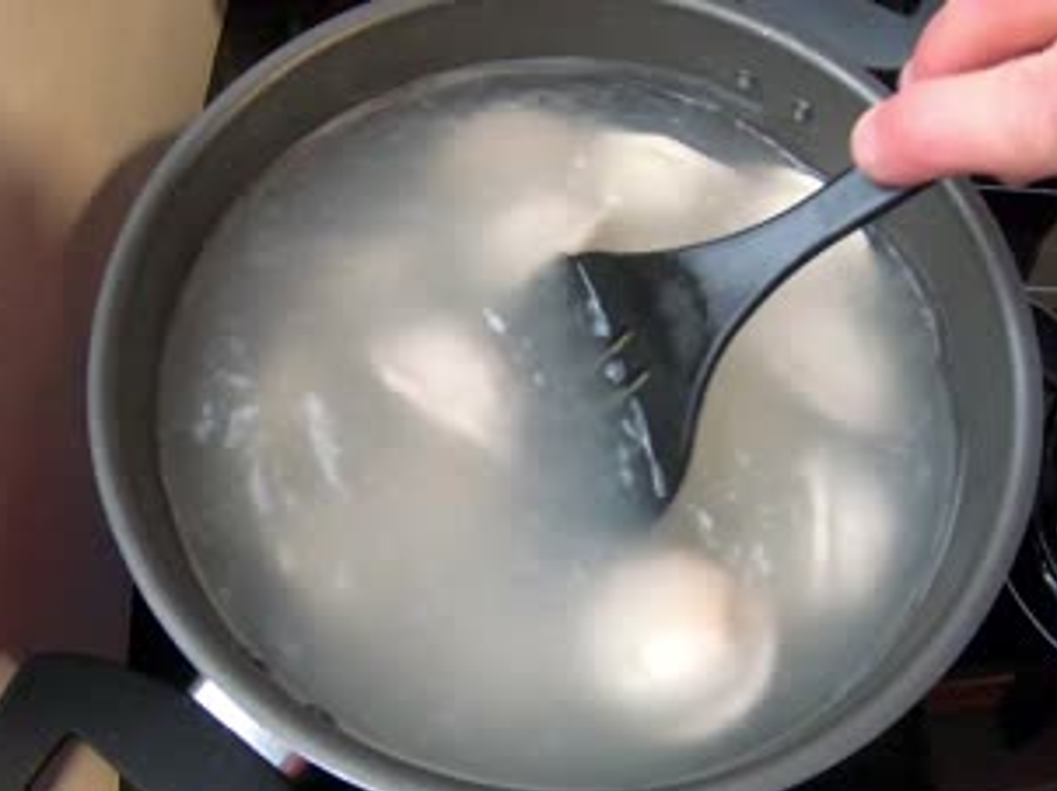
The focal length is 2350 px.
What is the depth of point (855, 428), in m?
0.75
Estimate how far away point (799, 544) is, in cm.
73.2
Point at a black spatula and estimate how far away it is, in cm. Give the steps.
Pixel: (708, 306)
Endpoints: (614, 386), (852, 169)
Apparent size = √((852 - 614)² + (386 - 169)²) = 322 px
True size ≈ 9.5 cm
Depth = focal length · true size / apparent size = 2350 · 9.5 / 322 = 69.3 cm
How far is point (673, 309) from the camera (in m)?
0.70
